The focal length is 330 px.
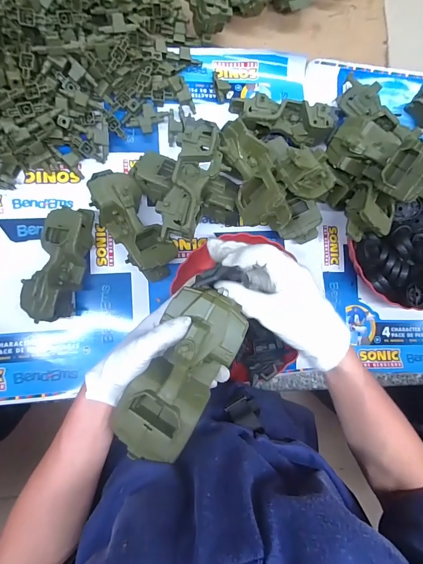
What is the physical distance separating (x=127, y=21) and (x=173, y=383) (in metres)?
0.604

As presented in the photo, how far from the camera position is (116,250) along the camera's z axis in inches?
22.66

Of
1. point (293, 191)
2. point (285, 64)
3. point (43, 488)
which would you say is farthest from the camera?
point (285, 64)

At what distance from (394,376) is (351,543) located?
1.573 feet

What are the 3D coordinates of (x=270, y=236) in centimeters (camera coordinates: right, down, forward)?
(10.9, -8.4, 60.2)

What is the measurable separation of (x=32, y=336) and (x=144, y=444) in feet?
1.076

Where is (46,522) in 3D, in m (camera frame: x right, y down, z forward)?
(-0.156, 0.228, 0.309)

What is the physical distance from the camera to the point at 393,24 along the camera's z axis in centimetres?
68.7

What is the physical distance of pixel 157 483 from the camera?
289mm

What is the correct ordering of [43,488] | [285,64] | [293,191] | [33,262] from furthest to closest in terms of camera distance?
1. [285,64]
2. [33,262]
3. [293,191]
4. [43,488]

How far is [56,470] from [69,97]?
0.548 meters

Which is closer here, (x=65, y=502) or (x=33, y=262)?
(x=65, y=502)

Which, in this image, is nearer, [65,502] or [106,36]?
[65,502]

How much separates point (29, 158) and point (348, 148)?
52.3 centimetres

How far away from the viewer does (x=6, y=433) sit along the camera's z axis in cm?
63.5

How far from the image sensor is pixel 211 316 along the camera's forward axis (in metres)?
0.304

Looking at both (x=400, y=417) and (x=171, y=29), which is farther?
(x=171, y=29)

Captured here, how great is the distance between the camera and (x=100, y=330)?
1.810 ft

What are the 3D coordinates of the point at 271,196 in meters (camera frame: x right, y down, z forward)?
(0.088, -0.126, 0.480)

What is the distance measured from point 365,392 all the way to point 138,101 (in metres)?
0.577

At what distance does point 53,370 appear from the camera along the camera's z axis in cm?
54.2

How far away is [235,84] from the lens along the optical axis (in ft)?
2.058

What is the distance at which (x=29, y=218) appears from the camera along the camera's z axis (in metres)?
0.564
